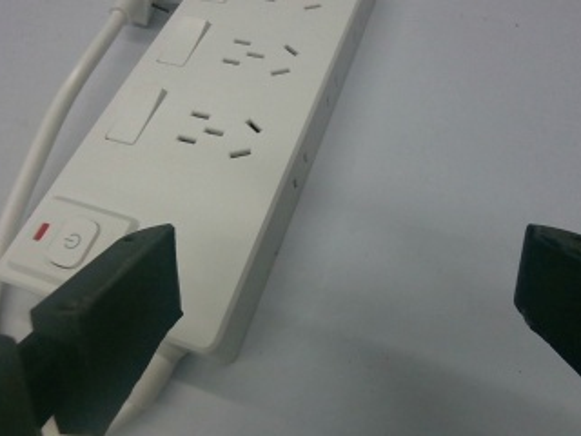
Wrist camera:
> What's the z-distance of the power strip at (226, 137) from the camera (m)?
0.156 metres.
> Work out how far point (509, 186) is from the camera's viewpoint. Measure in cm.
16.0 centimetres.
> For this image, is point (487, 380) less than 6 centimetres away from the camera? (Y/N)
N.
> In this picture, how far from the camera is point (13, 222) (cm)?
16.4 centimetres.
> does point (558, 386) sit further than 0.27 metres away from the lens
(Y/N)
N.
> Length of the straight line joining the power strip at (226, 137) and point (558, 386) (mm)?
146 millimetres.
